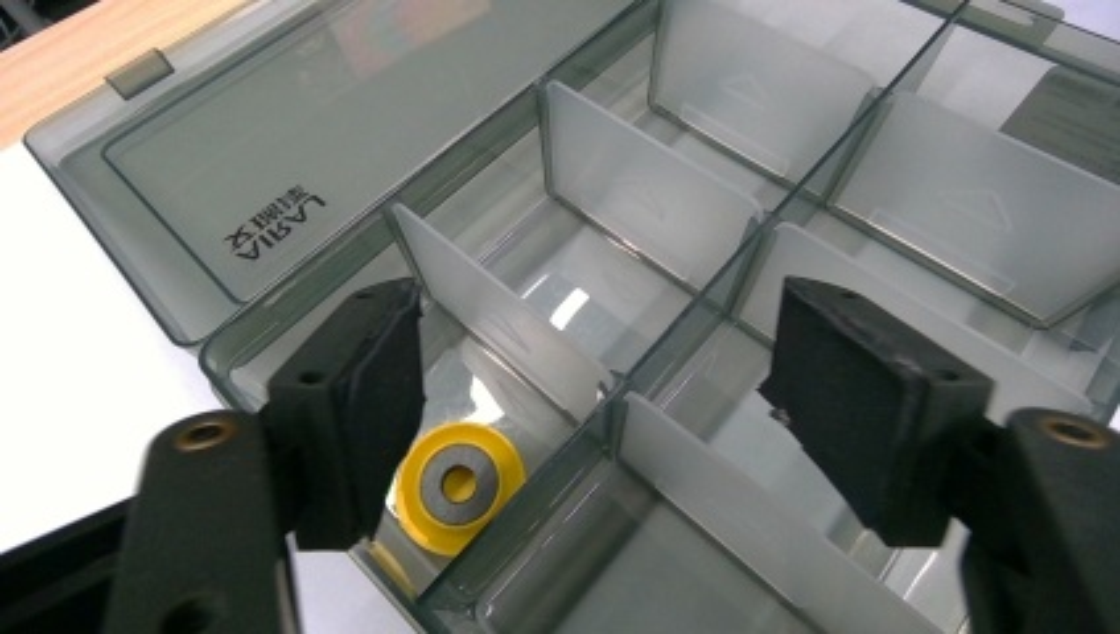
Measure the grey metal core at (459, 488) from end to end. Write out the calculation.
Physical size ≈ 1.7 cm
Endpoints: (459, 445), (459, 524)
Size in the image = 524 - 445 = 79 px
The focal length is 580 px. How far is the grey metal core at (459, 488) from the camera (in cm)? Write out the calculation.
Depth = focal length × physical size / size in the image = 580 × 1.7 / 79 = 12.5 cm
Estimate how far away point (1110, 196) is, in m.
0.115
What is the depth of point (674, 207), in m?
0.137
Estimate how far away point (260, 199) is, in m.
0.181
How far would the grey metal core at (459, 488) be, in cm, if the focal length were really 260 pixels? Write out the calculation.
Depth = focal length × physical size / size in the image = 260 × 1.7 / 79 = 5.6 cm
